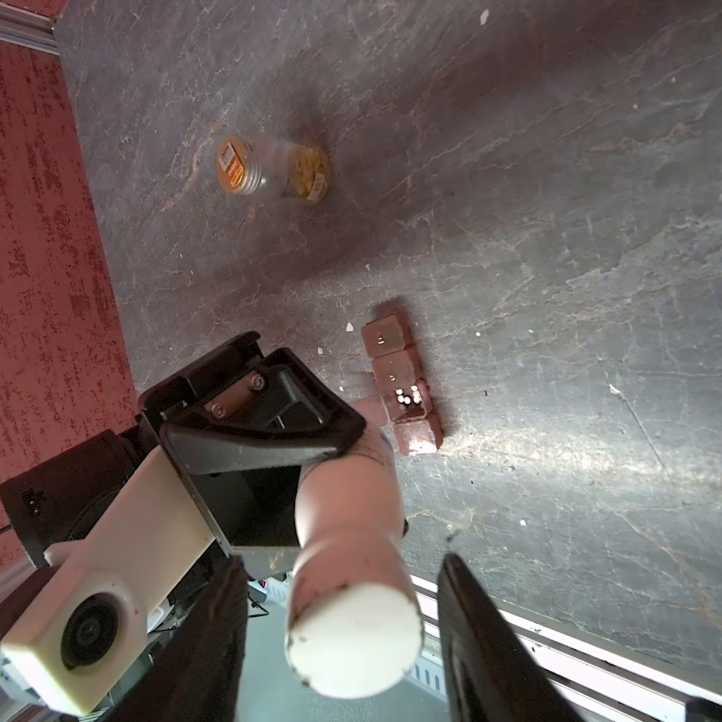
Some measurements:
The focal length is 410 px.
how far to the box at x=390, y=369 from the fingertips
(in cm) 26.4 cm
